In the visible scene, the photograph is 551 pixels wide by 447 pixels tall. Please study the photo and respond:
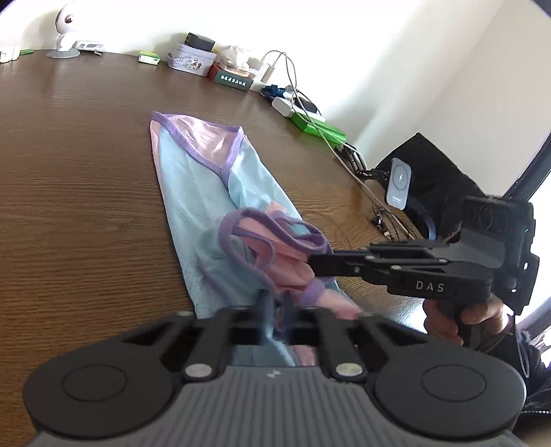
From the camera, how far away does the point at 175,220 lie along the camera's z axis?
0.194 meters

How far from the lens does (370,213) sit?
0.423 meters

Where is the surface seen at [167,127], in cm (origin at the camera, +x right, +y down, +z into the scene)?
(-13.1, -13.0, 28.0)

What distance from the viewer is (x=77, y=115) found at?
0.712ft

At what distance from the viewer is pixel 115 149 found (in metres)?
0.217

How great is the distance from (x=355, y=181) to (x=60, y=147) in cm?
49.5

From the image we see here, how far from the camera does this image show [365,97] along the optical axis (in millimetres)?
885

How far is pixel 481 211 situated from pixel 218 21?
698mm

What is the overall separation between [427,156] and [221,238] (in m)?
0.963

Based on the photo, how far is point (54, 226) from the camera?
0.133 meters

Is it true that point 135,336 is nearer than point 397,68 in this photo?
Yes

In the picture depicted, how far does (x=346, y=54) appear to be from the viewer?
2.304 feet

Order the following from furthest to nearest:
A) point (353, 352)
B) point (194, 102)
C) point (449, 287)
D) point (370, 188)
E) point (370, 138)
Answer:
point (370, 138)
point (370, 188)
point (194, 102)
point (449, 287)
point (353, 352)

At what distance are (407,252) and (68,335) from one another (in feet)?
0.873

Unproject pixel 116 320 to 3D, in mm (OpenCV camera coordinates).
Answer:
(-92, 52, 124)

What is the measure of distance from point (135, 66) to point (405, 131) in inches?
48.83

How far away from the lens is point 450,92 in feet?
3.088

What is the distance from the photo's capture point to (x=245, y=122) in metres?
0.426

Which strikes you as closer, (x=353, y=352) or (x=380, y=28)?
(x=353, y=352)

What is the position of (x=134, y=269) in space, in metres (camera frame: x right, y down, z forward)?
(-0.092, 0.025, 0.152)

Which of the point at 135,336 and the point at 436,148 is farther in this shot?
the point at 436,148

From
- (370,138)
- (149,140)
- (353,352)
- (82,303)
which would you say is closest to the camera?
(353,352)

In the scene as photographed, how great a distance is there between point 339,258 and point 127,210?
168 millimetres
